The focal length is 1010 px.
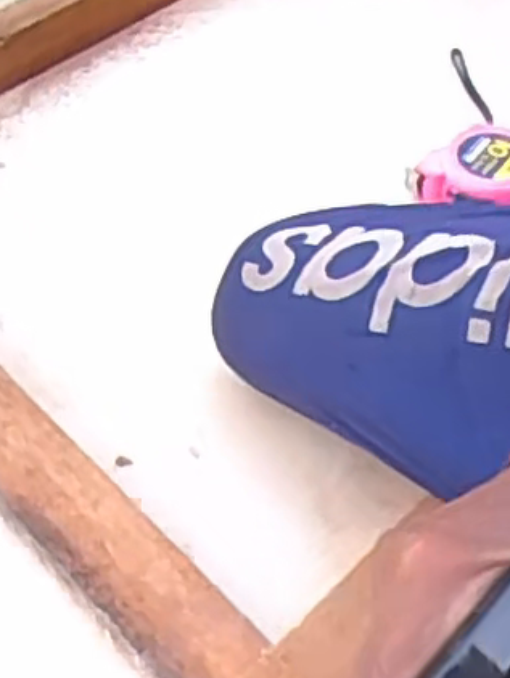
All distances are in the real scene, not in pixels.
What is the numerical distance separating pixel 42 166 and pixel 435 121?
1.259ft

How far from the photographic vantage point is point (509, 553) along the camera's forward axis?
0.33 metres

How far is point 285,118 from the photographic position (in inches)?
37.26

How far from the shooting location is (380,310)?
538mm

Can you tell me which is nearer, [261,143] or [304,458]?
[304,458]

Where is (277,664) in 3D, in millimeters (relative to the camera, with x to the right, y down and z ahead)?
(12, 170, 540)

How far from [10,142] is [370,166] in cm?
33.3

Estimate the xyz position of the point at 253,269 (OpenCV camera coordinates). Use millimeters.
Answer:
(-1, -43, 610)

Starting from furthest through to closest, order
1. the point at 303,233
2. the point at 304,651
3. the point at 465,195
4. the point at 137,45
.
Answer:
the point at 137,45 > the point at 465,195 > the point at 303,233 > the point at 304,651

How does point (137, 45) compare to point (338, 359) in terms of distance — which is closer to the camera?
point (338, 359)

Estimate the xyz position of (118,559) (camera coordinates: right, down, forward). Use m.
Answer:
(-0.076, 0.123, 0.577)

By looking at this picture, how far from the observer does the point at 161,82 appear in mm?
921

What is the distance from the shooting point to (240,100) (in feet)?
3.11

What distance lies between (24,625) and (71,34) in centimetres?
51.5

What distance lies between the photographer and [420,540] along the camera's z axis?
1.097 ft

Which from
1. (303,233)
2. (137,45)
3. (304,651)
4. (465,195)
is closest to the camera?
(304,651)

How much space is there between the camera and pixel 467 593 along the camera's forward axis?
32.4 centimetres

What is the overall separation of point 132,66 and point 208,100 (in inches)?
3.00

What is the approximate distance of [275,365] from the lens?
59.3cm

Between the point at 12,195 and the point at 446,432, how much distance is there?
1.468 ft

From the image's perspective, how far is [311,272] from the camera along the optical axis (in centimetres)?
58.3

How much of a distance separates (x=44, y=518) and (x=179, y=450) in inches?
4.04

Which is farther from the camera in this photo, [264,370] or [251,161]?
[251,161]
